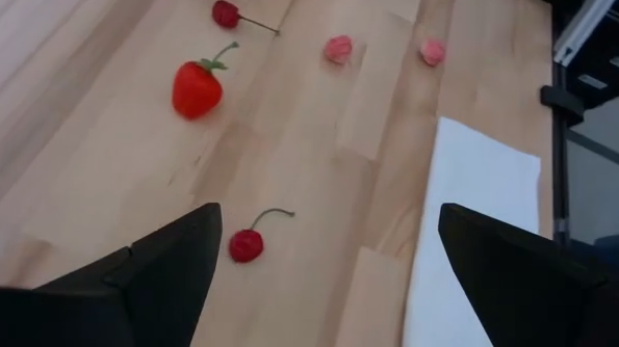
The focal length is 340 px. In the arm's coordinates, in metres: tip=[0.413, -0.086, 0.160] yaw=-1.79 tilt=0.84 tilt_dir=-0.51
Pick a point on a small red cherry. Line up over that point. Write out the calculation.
Small red cherry: at (247, 242)
Spot straight below the gripper: (251, 278)
Offset right in the picture ≈ -0.006 m
Offset up in the picture ≈ 0.023 m
Picture right, in the arm's axes = (cos(yaw), sin(yaw)) = (cos(-1.79), sin(-1.79)) = (-0.217, -0.976)
Picture up, in the arm's axes = (-sin(yaw), cos(yaw)) = (0.976, -0.217)
Move = offset right × picture right + offset up × picture up = -0.006 × (-0.217, -0.976) + 0.023 × (0.976, -0.217) = (0.024, 0.001) m
New position = tip + move = (0.413, -0.086) + (0.024, 0.001) = (0.437, -0.085) m
Length of the move = √(0.024² + 0.001²) = 0.024 m
Lined up already (within 0.02 m)? 0.024 ≥ 0.02, so no
